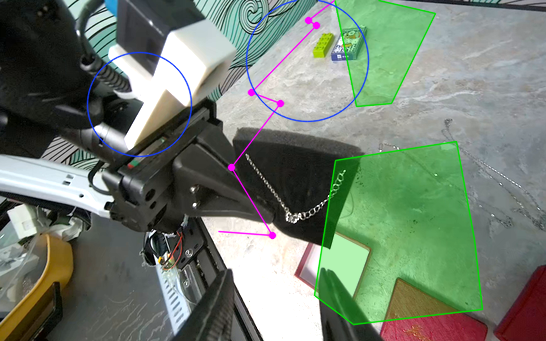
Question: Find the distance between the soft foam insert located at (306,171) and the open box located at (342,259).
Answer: Somewhere around 239mm.

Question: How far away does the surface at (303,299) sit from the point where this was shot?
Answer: I'd estimate 318mm.

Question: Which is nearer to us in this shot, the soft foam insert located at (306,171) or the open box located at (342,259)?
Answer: The soft foam insert is closer.

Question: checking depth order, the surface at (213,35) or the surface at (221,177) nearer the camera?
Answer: The surface at (213,35) is nearer.

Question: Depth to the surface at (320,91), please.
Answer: About 498mm.

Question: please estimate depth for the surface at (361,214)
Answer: About 340mm.

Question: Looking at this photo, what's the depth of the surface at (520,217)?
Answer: 267mm or so.

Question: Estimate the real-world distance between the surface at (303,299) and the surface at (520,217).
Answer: My estimate is 297mm.

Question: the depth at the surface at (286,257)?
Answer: Roughly 354mm from the viewpoint.

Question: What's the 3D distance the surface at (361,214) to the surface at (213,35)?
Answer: Just about 318mm.

